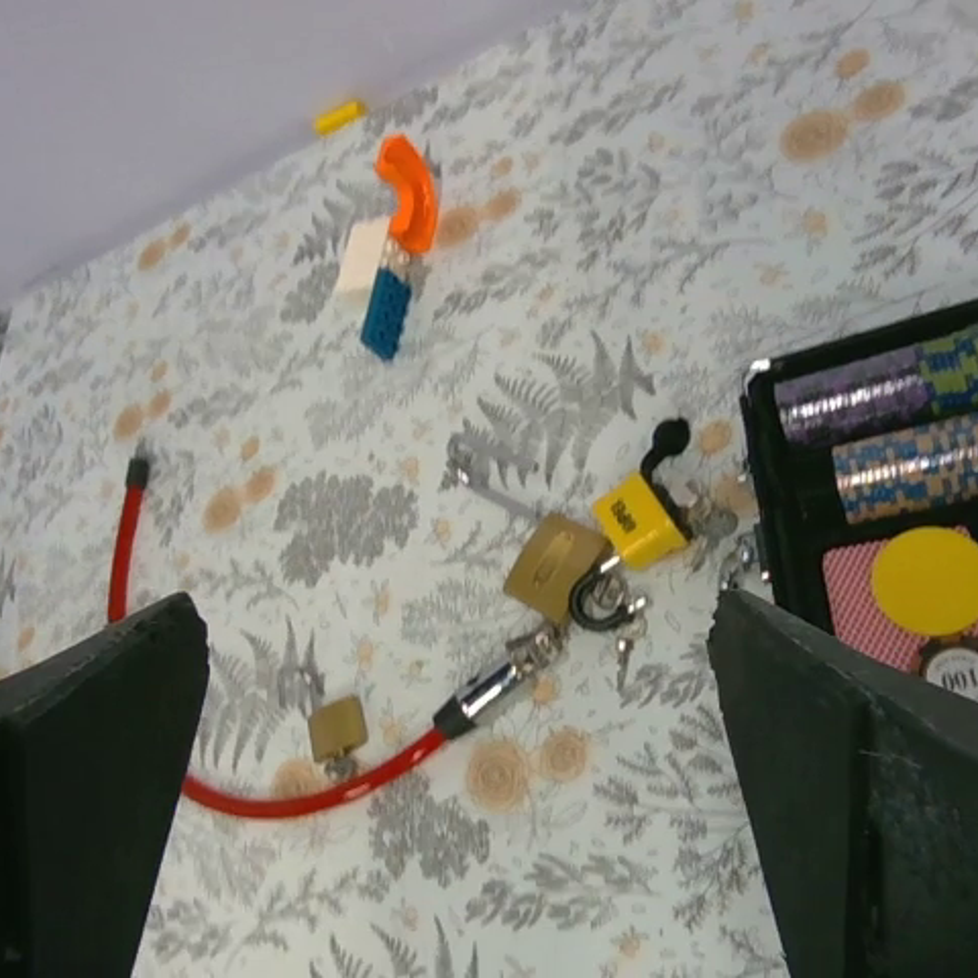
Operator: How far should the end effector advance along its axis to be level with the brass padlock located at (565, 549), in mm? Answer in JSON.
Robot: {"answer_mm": 224}
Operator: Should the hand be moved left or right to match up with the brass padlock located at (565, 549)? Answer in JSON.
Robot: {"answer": "right"}
